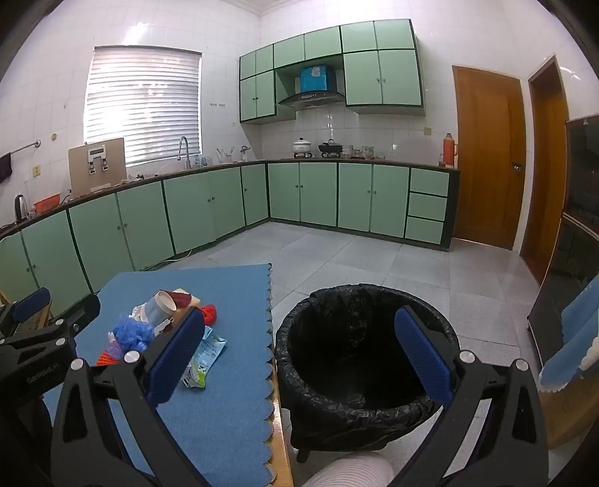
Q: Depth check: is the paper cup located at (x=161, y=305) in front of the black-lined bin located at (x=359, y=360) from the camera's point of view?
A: yep
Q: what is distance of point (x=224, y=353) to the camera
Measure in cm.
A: Around 36.6 cm.
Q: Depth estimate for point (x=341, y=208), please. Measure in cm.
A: Point (x=341, y=208) sits about 230.2 cm away.
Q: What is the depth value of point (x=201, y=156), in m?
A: 2.358 m from the camera.
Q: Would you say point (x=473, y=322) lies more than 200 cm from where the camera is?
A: nope
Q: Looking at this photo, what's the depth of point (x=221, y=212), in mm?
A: Roughly 2199 mm from the viewpoint.
